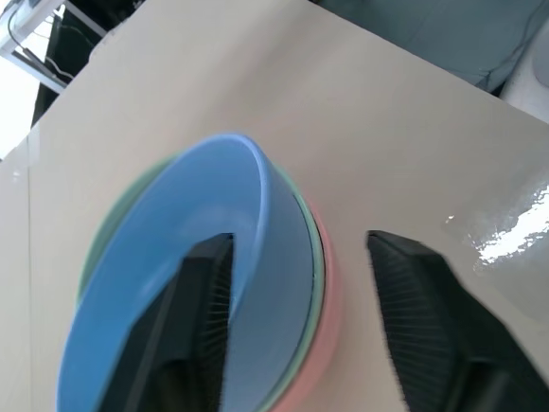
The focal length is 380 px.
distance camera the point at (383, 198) The camera is 21.6 cm from the point at (383, 198).
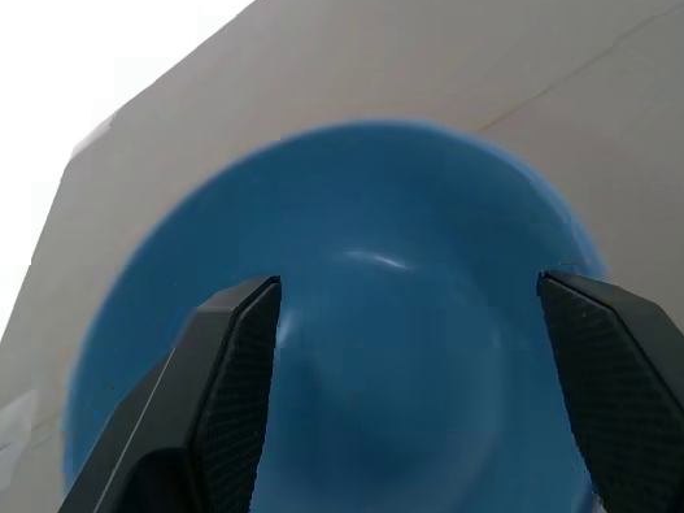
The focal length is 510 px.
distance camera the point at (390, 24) The camera is 37.7 cm from the point at (390, 24).
